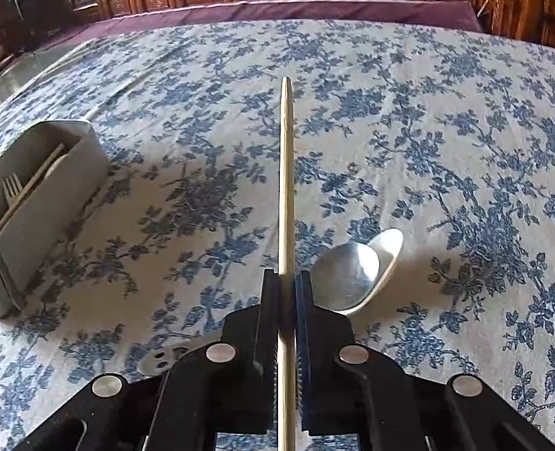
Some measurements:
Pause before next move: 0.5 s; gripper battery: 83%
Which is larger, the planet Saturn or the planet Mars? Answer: Saturn
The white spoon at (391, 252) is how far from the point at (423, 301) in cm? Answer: Close to 3.8 cm.
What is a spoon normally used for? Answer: scooping and eating food
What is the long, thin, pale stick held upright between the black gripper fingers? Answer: a chopstick
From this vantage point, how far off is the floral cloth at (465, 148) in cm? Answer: Close to 29.7 cm.
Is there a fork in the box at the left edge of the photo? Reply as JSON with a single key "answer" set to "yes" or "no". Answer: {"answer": "yes"}
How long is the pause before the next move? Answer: 0.5 s
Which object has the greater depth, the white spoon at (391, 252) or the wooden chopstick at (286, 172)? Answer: The white spoon is more distant.
